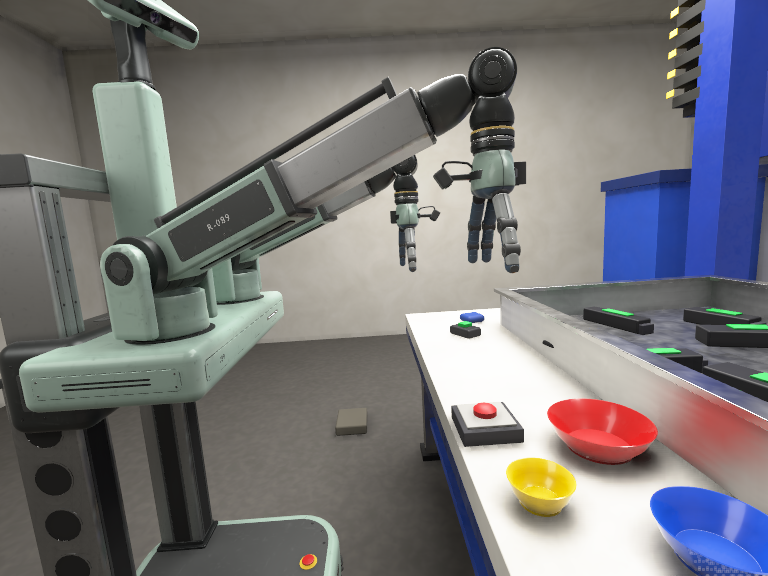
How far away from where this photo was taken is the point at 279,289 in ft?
13.254

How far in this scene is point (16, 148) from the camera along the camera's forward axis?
3.087 meters

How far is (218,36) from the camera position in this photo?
3529 mm

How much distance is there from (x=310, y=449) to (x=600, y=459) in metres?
1.686

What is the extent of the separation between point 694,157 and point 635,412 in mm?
1618

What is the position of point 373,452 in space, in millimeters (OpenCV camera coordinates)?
(-55, 861, 1989)

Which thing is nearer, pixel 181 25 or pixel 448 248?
pixel 181 25

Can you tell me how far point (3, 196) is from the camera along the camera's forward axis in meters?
0.632

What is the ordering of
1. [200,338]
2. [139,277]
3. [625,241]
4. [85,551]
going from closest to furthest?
[139,277], [200,338], [85,551], [625,241]

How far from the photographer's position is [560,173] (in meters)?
3.953

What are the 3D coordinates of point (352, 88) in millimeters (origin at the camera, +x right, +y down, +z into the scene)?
(-312, -1974, 3759)

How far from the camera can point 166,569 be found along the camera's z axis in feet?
3.439

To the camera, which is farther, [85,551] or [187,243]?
[85,551]

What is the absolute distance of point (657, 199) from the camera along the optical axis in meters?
1.936

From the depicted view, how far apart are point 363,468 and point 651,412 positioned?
1.430 metres

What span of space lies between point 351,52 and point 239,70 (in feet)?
3.624

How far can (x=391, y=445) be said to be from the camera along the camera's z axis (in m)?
2.043

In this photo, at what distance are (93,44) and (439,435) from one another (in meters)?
4.550

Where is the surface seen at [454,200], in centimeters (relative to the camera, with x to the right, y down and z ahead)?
(73.5, -91.2, 395.9)

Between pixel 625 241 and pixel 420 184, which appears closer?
pixel 625 241

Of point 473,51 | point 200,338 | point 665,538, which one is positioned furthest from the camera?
point 473,51

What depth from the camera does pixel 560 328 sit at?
109.3 cm

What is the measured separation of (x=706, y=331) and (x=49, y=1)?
4551mm
